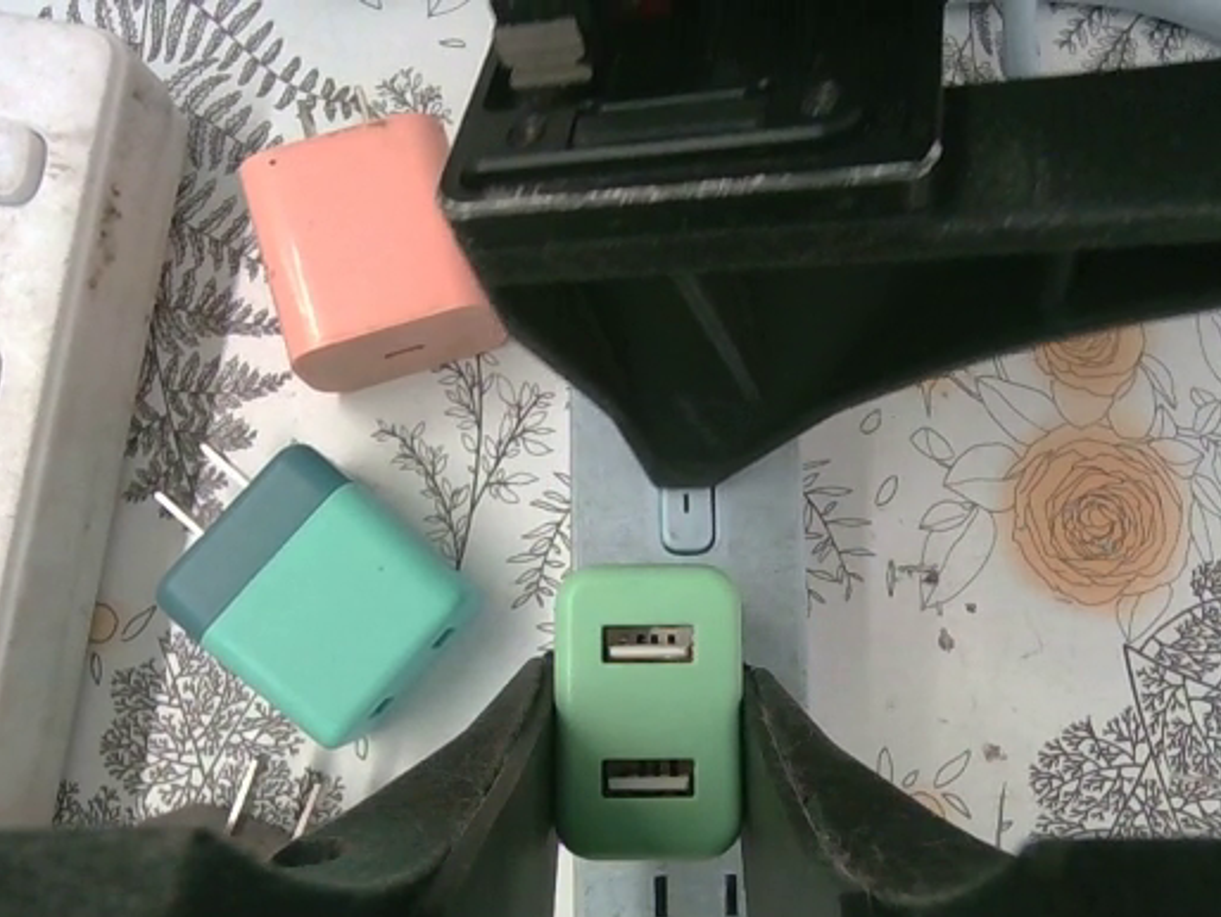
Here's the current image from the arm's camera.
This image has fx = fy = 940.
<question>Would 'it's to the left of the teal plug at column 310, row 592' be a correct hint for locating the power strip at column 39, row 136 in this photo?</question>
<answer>yes</answer>
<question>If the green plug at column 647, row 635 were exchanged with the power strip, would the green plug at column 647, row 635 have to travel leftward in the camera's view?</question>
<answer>yes</answer>
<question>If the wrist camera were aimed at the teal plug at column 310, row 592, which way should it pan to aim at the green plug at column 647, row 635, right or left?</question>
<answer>right</answer>
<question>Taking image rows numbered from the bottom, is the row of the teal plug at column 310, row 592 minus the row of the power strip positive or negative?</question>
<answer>negative</answer>
